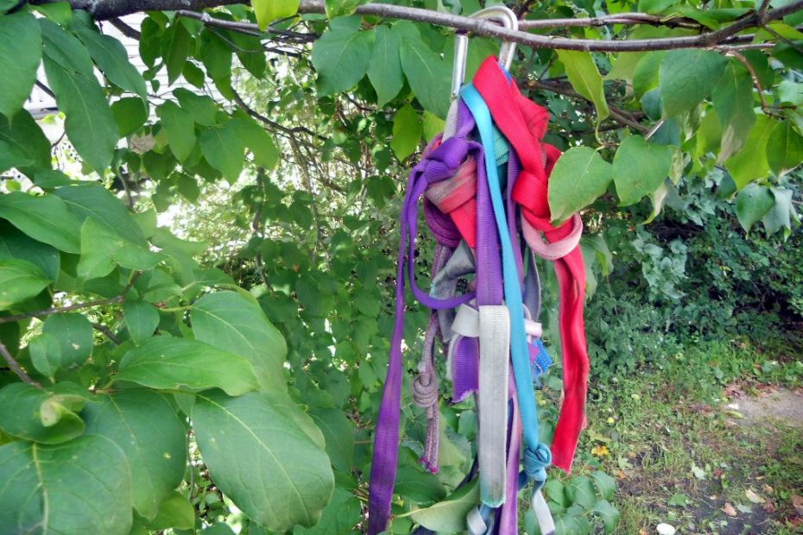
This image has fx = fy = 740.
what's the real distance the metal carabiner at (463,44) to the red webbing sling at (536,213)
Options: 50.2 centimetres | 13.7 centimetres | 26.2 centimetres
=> 13.7 centimetres
